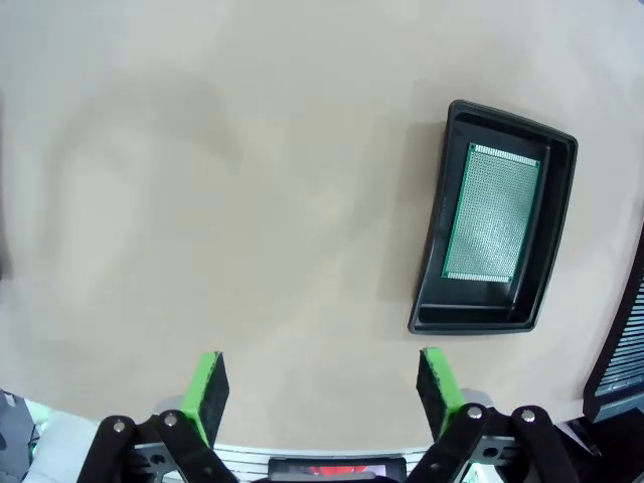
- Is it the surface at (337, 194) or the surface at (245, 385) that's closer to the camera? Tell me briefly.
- Closer: the surface at (337, 194)
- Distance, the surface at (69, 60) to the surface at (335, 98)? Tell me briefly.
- Best guess: 23.1 cm.
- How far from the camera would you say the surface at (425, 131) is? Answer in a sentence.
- That's 27.4 cm.
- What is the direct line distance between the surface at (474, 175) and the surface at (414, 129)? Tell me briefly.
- Roughly 6.7 cm.
